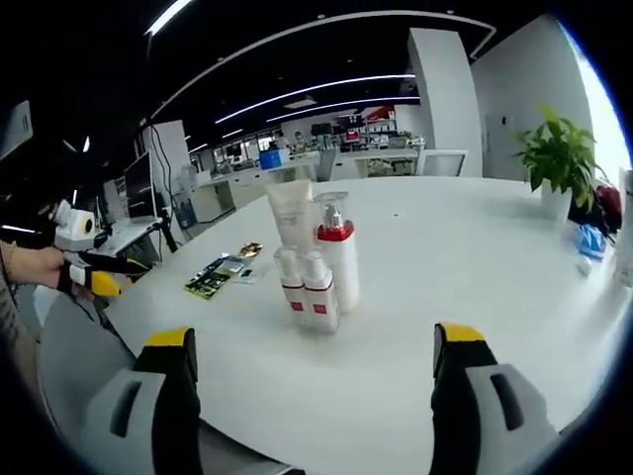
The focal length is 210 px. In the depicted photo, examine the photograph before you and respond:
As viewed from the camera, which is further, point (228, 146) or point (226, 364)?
point (228, 146)

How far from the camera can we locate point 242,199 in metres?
3.027

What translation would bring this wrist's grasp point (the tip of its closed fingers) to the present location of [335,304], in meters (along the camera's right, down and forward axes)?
(0.015, 0.026, 0.115)

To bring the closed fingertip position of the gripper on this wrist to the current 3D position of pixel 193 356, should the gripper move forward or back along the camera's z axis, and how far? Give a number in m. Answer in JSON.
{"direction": "back", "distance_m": 0.048}

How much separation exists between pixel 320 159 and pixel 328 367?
2314mm

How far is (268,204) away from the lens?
93.9cm

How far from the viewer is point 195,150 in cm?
489.9

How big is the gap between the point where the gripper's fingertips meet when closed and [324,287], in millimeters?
89

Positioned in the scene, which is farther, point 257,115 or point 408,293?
point 257,115

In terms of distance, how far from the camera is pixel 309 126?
5.242m

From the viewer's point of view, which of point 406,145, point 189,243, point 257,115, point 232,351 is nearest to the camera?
point 232,351

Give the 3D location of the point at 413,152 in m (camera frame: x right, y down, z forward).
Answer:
(1.327, -1.121, 2.380)

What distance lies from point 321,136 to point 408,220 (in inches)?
201.54

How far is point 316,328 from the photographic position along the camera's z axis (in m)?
0.251

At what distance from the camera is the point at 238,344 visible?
0.834 ft

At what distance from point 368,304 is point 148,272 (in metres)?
0.666

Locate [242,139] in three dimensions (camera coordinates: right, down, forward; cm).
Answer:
(-199.7, -275.1, 513.5)

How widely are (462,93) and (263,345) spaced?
2.992 metres

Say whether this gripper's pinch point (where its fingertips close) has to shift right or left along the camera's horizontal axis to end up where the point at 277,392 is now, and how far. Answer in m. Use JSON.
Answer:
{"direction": "left", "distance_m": 0.052}

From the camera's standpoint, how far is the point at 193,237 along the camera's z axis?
9.796ft

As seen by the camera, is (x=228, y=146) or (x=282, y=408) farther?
(x=228, y=146)

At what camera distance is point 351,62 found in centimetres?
298.4

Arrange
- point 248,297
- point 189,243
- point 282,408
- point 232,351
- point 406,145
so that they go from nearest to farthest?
point 282,408 → point 232,351 → point 248,297 → point 189,243 → point 406,145

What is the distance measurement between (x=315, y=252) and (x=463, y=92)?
2.889 metres

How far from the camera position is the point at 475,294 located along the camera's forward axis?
241 millimetres

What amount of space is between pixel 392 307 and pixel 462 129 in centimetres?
273.1

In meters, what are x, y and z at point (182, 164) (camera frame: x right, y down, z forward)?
(-2.886, -1.589, 3.706)
